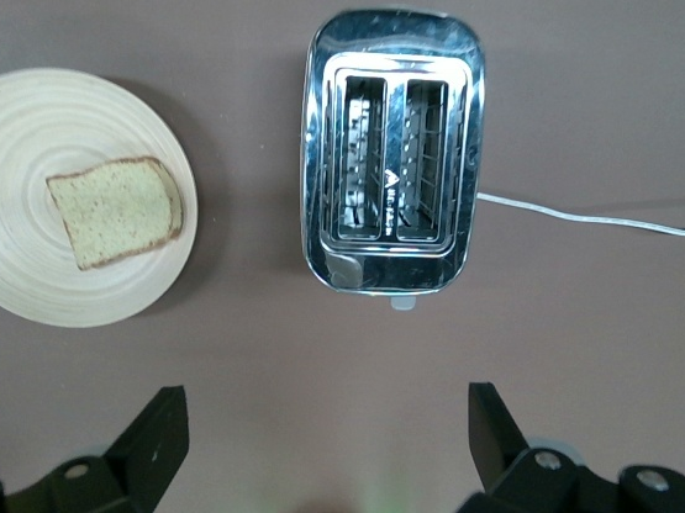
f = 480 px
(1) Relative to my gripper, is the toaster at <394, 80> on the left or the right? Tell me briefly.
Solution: Right.
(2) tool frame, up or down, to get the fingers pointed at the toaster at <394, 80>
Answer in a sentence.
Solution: Shift up.
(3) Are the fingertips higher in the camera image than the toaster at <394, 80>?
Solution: No.
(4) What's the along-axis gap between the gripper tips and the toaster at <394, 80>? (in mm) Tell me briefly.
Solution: The toaster at <394, 80>: 253mm.
